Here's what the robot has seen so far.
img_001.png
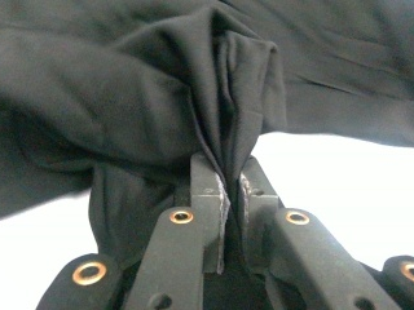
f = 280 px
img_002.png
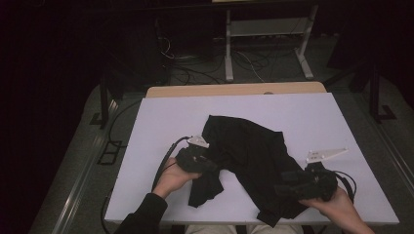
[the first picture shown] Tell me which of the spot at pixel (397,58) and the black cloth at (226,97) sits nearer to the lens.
black cloth at (226,97)
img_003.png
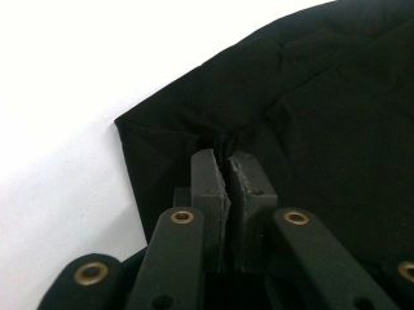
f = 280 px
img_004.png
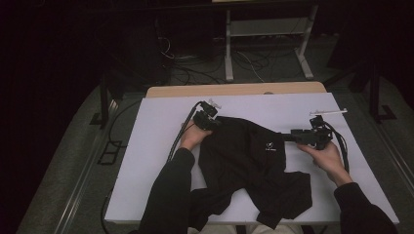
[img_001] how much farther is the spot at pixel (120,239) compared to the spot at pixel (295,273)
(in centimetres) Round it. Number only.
4
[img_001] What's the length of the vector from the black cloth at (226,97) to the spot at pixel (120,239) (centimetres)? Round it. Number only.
7
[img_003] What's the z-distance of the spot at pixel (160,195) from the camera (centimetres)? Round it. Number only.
10
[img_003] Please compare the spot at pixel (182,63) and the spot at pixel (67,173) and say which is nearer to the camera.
spot at pixel (67,173)
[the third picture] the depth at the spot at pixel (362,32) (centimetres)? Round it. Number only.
16
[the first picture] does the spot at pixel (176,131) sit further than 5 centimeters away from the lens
Yes.
